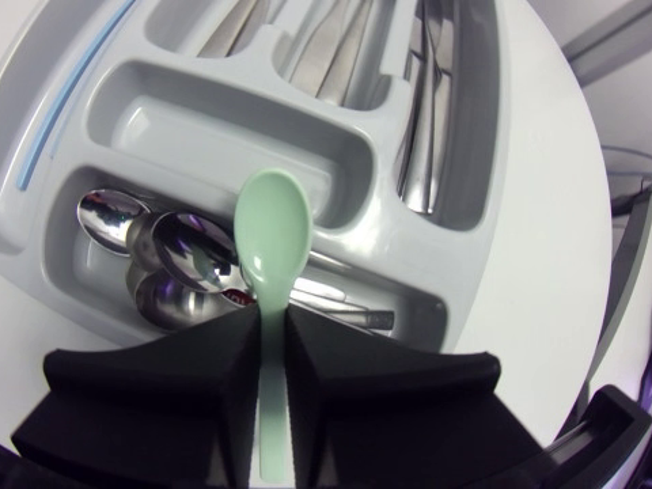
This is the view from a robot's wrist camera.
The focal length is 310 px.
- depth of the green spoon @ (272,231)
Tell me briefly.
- Close to 9.7 cm.
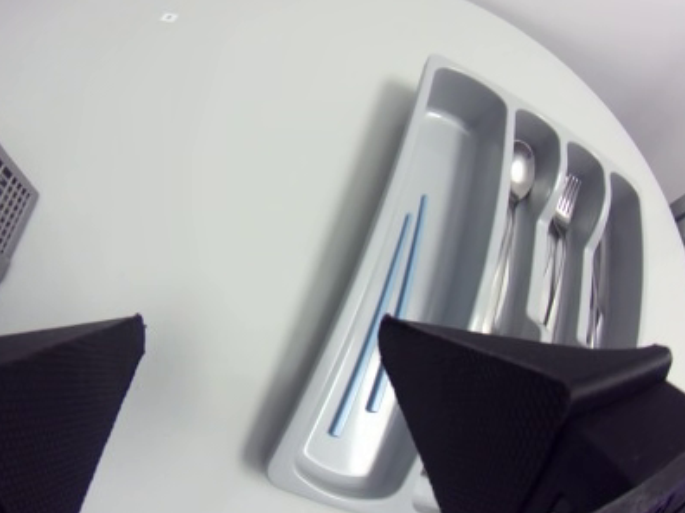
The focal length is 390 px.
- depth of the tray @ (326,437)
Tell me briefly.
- Close to 24.5 cm.
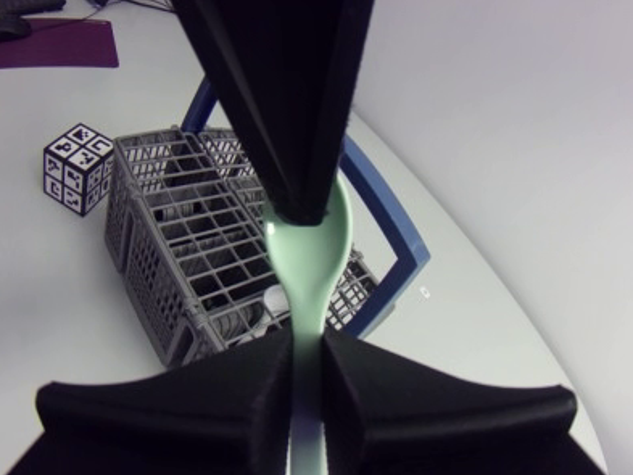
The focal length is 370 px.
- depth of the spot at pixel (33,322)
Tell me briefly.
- Close to 23.1 cm.
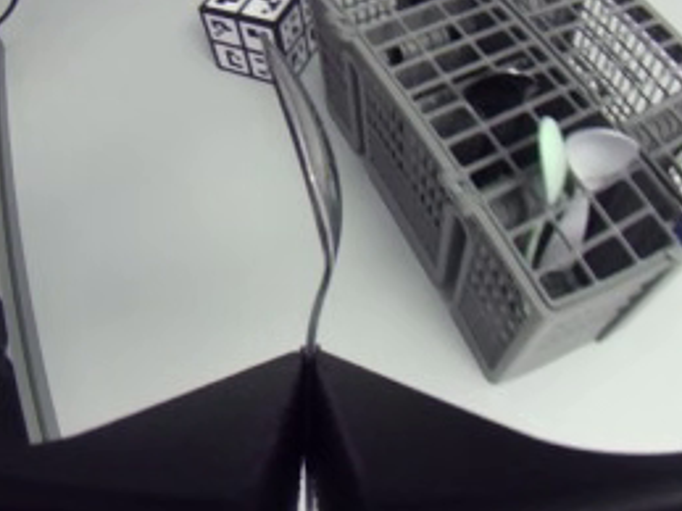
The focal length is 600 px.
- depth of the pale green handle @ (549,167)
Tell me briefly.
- Close to 19.3 cm.
